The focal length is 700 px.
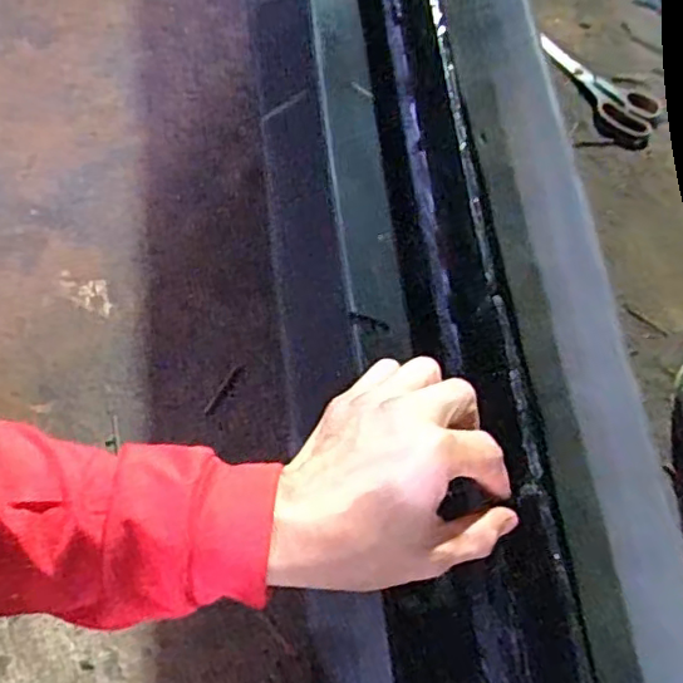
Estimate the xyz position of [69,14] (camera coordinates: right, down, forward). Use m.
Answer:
(-0.343, -0.413, 0.882)

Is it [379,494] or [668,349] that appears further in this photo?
[668,349]

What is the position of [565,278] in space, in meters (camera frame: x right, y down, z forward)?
(0.138, -0.039, 0.430)

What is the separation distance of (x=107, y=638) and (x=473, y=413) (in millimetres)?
449

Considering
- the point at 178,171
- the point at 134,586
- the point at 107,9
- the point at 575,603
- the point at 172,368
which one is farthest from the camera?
the point at 107,9

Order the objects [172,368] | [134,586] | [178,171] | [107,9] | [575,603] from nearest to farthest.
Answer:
1. [134,586]
2. [575,603]
3. [172,368]
4. [178,171]
5. [107,9]

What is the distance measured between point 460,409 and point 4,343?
56.0 cm

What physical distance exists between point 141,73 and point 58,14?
13.9 cm

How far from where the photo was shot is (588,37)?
2.884 feet

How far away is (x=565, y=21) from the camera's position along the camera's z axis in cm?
88.8

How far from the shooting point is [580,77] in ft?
2.770

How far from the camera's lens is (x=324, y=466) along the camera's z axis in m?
0.319

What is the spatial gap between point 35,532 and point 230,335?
45.4 centimetres

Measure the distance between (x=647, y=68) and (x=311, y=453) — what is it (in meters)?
0.744

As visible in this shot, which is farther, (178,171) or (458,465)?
(178,171)

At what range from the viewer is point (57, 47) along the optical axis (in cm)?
86.9

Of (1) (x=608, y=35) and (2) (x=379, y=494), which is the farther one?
(1) (x=608, y=35)

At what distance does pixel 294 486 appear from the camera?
315 mm

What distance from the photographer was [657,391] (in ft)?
2.345

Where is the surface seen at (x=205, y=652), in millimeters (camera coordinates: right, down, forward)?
(-121, 276, 619)

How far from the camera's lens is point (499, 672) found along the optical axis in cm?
38.1

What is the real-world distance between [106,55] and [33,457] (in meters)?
0.709

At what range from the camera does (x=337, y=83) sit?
1.566 ft
